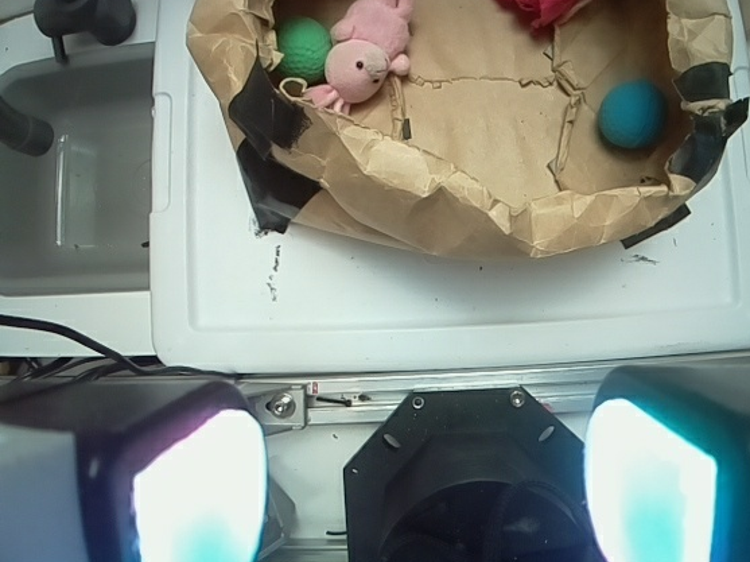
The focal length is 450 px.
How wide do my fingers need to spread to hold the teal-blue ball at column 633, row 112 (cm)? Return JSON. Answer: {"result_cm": 3.8}
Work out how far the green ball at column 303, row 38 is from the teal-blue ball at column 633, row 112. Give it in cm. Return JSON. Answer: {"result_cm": 20.2}
